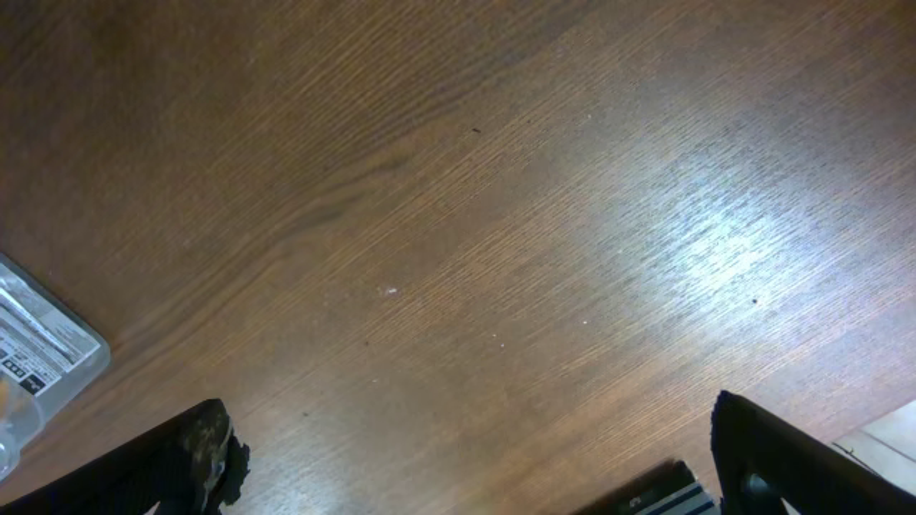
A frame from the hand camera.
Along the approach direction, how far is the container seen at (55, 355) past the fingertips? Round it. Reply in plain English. Along where the gripper points, the separation between its tips and the container seen at (55, 355) is 0.15 metres.
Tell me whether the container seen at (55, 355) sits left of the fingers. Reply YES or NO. YES.
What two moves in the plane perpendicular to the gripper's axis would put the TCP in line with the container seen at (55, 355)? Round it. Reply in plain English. The sideways and vertical offset from the gripper's axis to the container seen at (55, 355) is 0.24 metres to the left and 0.10 metres down.
